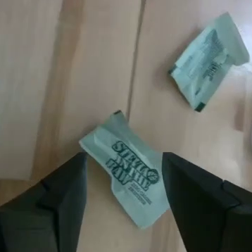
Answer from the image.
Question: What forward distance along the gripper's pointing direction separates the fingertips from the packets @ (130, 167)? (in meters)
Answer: 0.006 m

